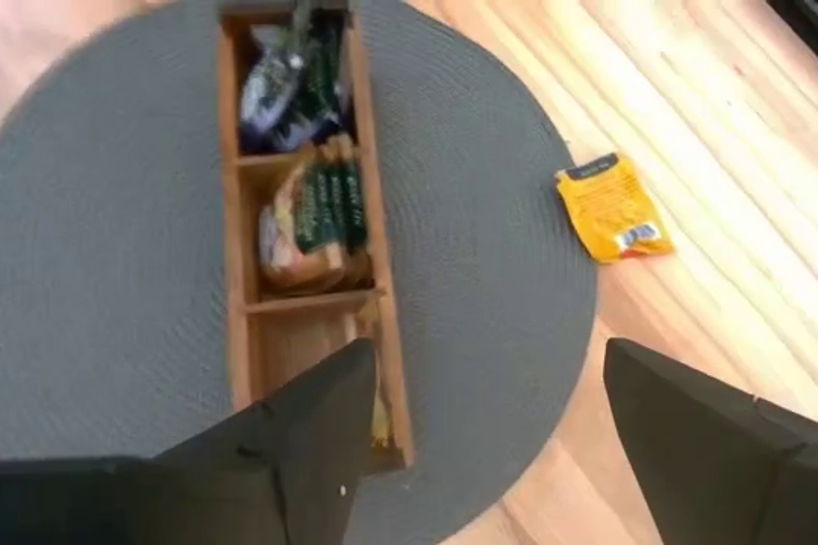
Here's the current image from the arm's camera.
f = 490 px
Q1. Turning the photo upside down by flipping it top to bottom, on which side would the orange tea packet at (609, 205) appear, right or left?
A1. right

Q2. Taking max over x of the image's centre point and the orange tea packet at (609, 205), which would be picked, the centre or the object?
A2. the object

